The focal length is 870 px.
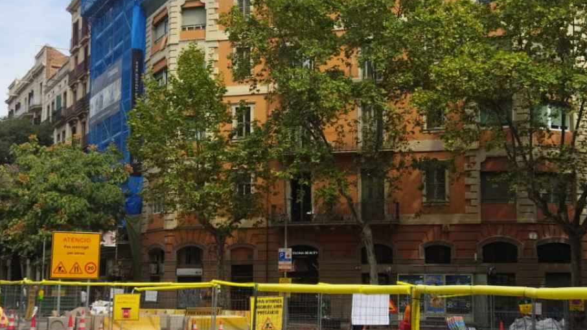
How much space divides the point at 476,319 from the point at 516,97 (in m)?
24.6

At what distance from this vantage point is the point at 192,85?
37.0 metres

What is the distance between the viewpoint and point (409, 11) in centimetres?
3441

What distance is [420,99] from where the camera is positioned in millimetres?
30524

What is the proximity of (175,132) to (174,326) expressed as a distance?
45.5 ft

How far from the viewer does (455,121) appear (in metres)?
35.3

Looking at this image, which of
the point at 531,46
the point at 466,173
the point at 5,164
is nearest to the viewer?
the point at 531,46

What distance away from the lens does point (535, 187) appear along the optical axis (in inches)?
1236

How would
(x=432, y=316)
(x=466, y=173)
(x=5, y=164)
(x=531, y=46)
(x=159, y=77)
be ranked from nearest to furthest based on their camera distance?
(x=432, y=316)
(x=531, y=46)
(x=466, y=173)
(x=159, y=77)
(x=5, y=164)

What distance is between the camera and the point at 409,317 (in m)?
9.32

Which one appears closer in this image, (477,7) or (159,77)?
(477,7)

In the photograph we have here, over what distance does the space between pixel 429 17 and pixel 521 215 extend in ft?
34.6

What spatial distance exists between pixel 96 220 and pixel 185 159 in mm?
9089

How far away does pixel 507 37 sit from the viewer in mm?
31491

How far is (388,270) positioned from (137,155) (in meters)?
12.1

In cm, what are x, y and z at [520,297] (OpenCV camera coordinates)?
(222, 130, 843)

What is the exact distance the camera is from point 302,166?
118 feet

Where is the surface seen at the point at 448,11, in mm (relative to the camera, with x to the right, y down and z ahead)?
(5770, -5743, 32274)

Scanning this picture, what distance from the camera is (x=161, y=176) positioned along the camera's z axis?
3797 centimetres

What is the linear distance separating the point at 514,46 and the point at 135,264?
2633 centimetres

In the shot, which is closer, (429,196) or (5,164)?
(429,196)

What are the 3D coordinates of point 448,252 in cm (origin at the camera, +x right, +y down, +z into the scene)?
(690, 390, 3835)
